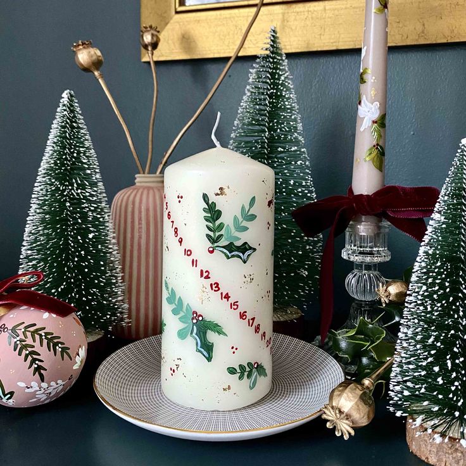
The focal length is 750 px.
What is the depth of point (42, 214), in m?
0.541
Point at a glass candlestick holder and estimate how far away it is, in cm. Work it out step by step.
Pixel: (365, 263)
Opposite edges: (355, 322), (369, 217)
Apparent size = √((369 − 355)² + (322 − 217)²) = 106 px
Physical size ≈ 7.4 cm
Depth = focal length × physical size ÷ apparent size = 750 × 7.4 ÷ 106 = 52.4 cm
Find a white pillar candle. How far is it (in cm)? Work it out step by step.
Pixel: (216, 280)
Opposite edges: (214, 409), (220, 147)
Apparent size = √((220 − 214)² + (409 − 147)²) = 262 px
Physical size ≈ 15.7 cm
Depth = focal length × physical size ÷ apparent size = 750 × 15.7 ÷ 262 = 44.9 cm
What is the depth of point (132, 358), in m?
0.507
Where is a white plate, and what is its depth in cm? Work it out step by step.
Pixel: (245, 423)
Opposite edges: (97, 394), (342, 379)
Apparent size = √((342 − 97)² + (394 − 379)²) = 245 px
Physical size ≈ 15.1 cm
Depth = focal length × physical size ÷ apparent size = 750 × 15.1 ÷ 245 = 46.2 cm
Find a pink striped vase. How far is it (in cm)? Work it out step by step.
Pixel: (140, 253)
Opposite edges: (139, 175), (142, 337)
Apparent size = √((142 − 139)² + (337 − 175)²) = 162 px
Physical size ≈ 12.6 cm
Depth = focal length × physical size ÷ apparent size = 750 × 12.6 ÷ 162 = 58.3 cm
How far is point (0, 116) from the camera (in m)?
0.766
